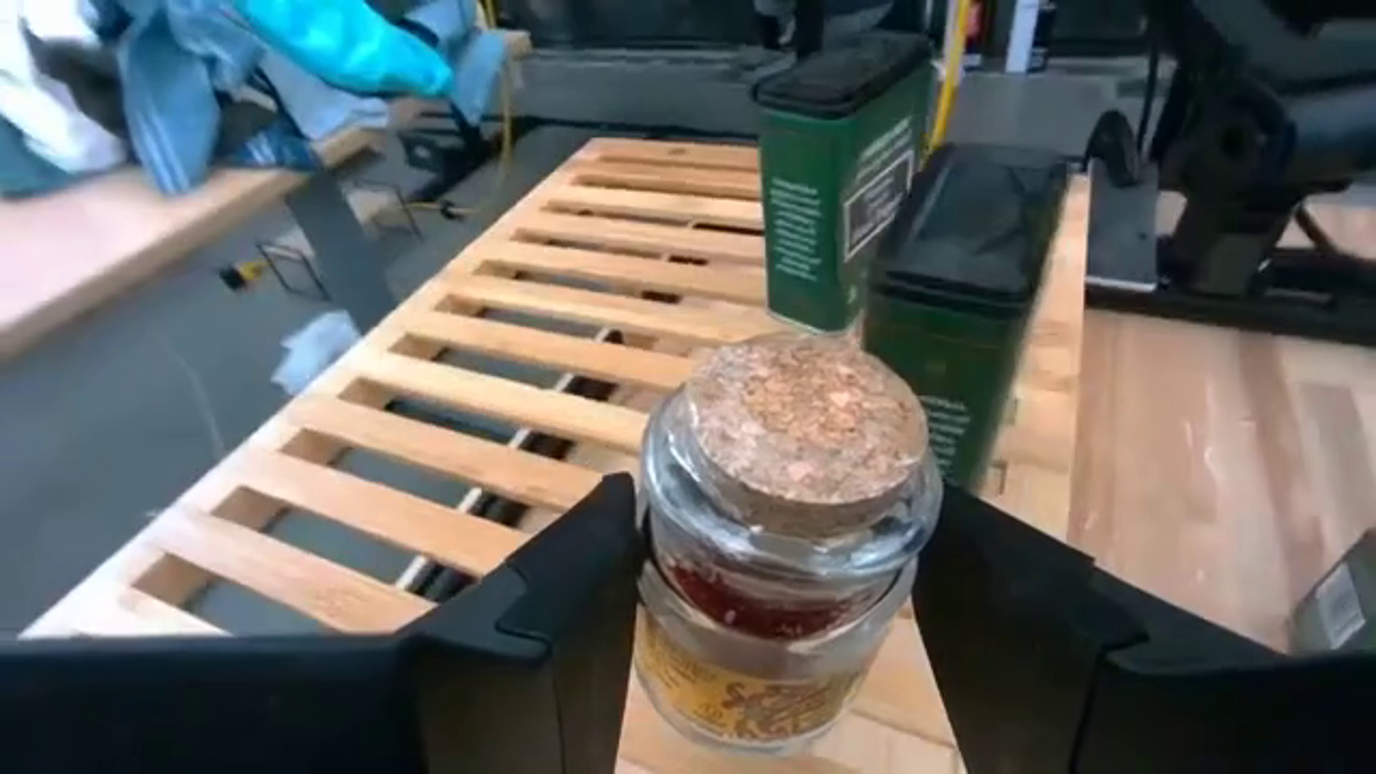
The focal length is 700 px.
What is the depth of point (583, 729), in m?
0.07
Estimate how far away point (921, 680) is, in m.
0.15
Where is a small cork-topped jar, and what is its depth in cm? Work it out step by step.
Pixel: (790, 536)
Endpoints: (648, 537), (921, 549)
Apparent size = √((921 − 648)² + (549 − 537)²) = 273 px
Physical size ≈ 3.5 cm
Depth = focal length × physical size / apparent size = 700 × 3.5 / 273 = 9.0 cm
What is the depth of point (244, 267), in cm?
246.2
